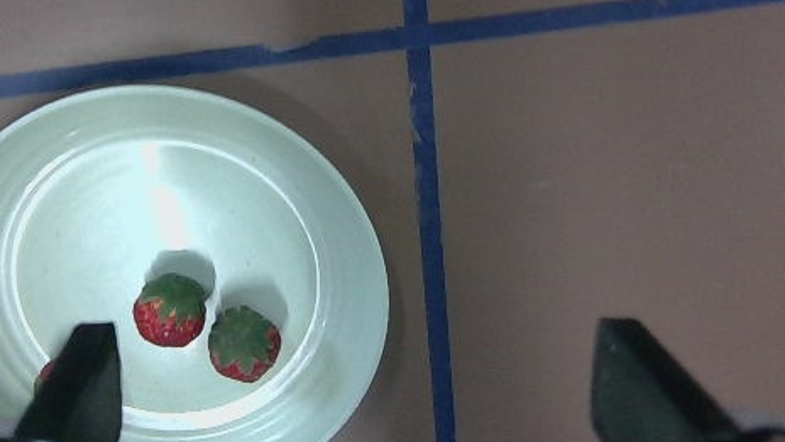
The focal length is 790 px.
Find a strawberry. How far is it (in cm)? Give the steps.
Location: (244, 339)
Opposite edges: (211, 329), (275, 361)
Apparent size = √((275 − 211)² + (361 − 329)²) = 72 px
Physical size ≈ 3.2 cm
Distance = focal length × physical size ÷ apparent size = 790 × 3.2 ÷ 72 = 35.1 cm
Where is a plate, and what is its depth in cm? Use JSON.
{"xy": [117, 187], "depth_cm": 34.8}
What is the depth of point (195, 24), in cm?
33.1
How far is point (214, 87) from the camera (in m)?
0.34
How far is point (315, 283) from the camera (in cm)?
36.0
